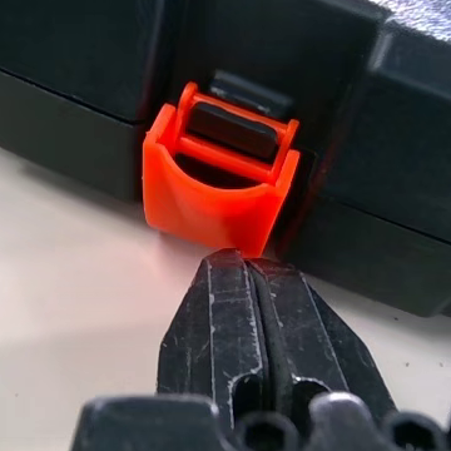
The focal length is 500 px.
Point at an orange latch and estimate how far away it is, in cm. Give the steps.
Position in the image: (206, 209)
Opposite edges: (144, 144), (285, 196)
Size in pixels = sqrt((285 - 144)^2 + (196 - 144)^2) = 150 px
Real size ≈ 2.7 cm
Distance = focal length * real size / size in pixels = 500 * 2.7 / 150 = 9.0 cm
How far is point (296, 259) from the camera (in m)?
0.11
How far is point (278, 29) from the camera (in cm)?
8.8
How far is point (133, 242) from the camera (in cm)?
12.0
